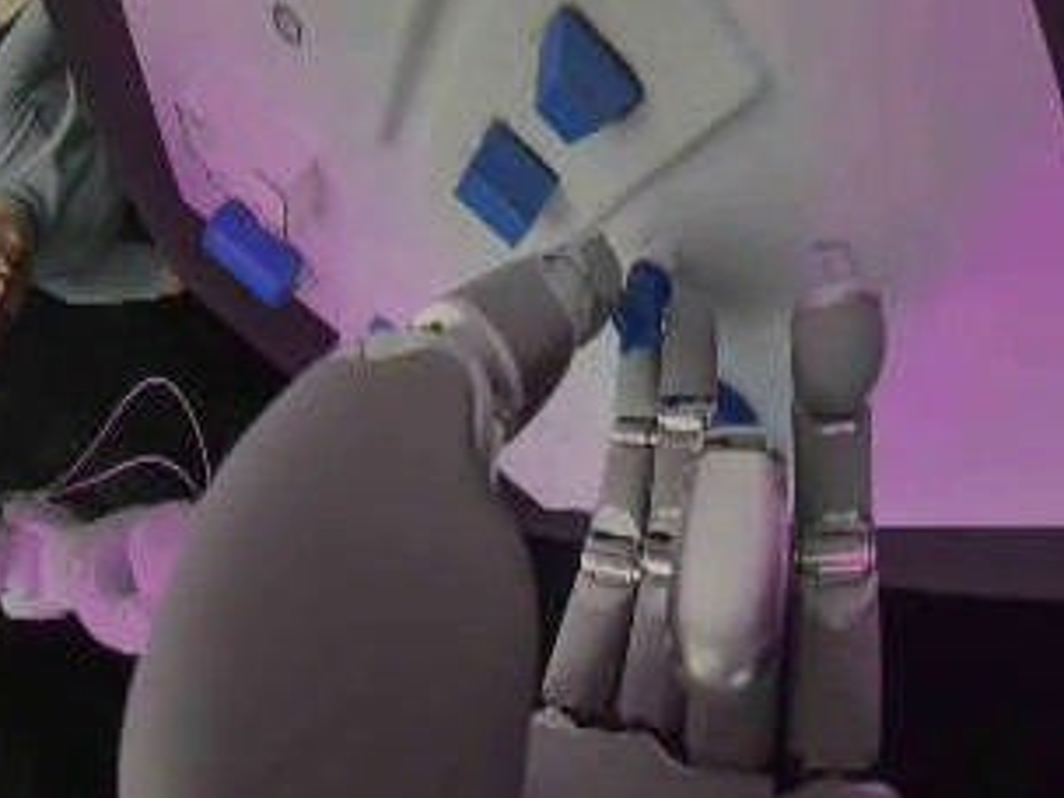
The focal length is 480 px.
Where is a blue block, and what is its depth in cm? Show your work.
Location: (586, 82)
Opposite edges: (543, 44), (613, 122)
Apparent span = √((613 - 543)² + (122 - 44)²) = 105 px
Real span ≈ 1.9 cm
Distance from the camera = focal length × real span / apparent span = 480 × 1.9 / 105 = 8.7 cm
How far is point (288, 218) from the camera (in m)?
0.20
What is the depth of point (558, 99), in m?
0.08
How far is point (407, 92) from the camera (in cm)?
12.6
